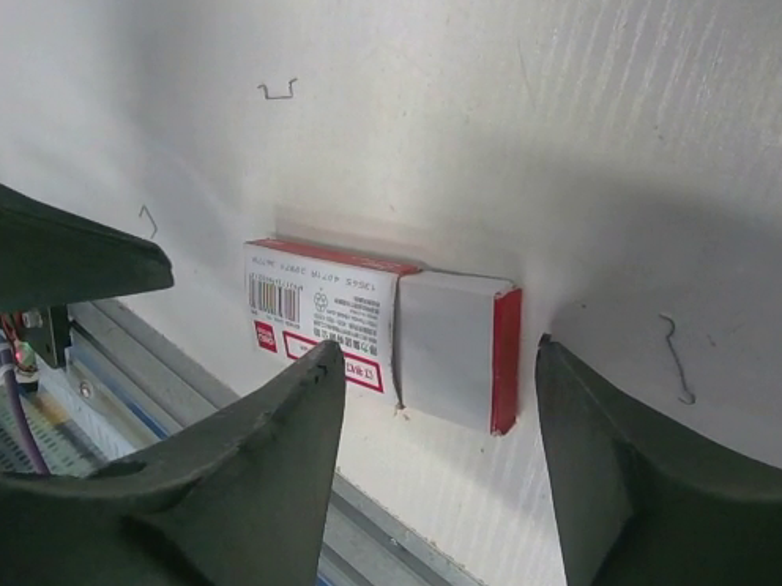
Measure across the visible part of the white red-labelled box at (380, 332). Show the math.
True size: about 4.0 cm
Edges: (369, 394), (394, 261)
Size in pixels = sqrt((394 - 369)^2 + (394 - 261)^2) = 135 px
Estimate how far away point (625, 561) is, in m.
0.078
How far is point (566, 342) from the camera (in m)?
0.147
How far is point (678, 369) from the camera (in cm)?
13.1
